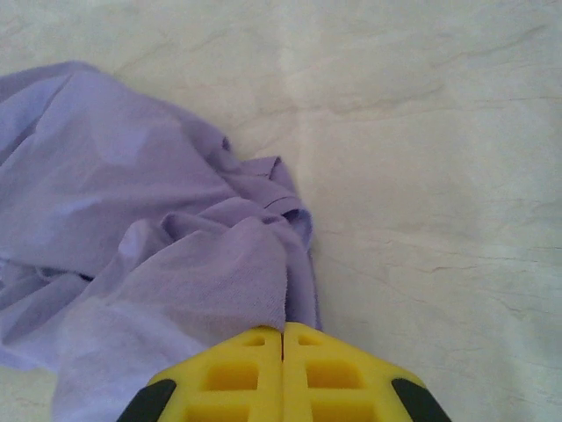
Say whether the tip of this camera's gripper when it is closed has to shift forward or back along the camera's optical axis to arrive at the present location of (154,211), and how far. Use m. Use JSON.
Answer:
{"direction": "forward", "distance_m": 0.139}

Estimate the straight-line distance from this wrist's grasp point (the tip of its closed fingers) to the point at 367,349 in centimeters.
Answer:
15.7

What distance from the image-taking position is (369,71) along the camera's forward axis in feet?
0.977

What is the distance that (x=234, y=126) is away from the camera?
1.003 ft

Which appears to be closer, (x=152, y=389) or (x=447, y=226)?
(x=152, y=389)

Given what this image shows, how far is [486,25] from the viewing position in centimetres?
29.1

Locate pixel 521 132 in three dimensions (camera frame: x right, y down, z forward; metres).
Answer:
(0.182, -0.059, 0.255)

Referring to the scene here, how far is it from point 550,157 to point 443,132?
2.88 inches

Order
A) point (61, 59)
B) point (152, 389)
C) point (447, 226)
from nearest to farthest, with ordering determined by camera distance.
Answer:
point (152, 389) < point (447, 226) < point (61, 59)

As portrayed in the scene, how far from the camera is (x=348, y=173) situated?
27.0 centimetres

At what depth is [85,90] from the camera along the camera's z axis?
0.293 metres

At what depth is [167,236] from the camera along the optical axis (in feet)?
0.696

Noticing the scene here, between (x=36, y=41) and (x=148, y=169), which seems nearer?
(x=148, y=169)

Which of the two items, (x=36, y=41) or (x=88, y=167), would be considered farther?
(x=36, y=41)

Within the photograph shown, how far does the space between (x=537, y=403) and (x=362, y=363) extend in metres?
0.206

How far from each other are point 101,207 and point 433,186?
23.7cm

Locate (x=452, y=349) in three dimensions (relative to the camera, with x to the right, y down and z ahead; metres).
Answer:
(0.112, 0.087, 0.218)

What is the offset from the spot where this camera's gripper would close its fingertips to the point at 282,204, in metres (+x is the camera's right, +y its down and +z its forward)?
(0.002, -0.040, 0.138)

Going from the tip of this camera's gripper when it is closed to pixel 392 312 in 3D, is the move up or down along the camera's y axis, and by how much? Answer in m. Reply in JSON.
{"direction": "down", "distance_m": 0.032}

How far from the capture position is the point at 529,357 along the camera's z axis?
0.208 m

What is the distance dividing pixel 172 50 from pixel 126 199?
0.197m

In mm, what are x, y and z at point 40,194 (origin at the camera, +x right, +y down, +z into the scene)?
(-183, -14, 264)

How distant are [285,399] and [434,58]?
0.311 metres

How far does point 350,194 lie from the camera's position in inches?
10.41

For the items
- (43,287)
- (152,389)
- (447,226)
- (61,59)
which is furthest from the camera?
(61,59)

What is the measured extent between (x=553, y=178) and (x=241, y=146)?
0.234 m

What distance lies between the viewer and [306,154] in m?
0.283
